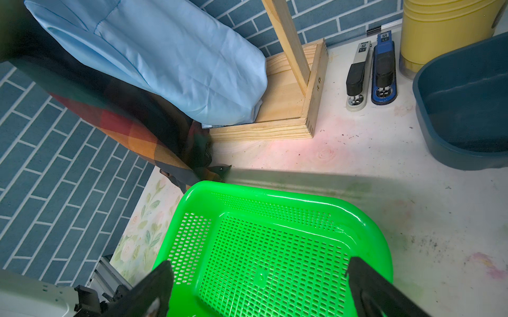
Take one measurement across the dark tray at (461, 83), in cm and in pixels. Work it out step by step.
Actual size ≈ 16.4 cm
Edge pixels: (460, 48), (460, 169)
Apparent size = 169 - 48 = 121 px
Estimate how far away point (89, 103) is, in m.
0.320
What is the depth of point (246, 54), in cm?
43.9
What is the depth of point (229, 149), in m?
0.528
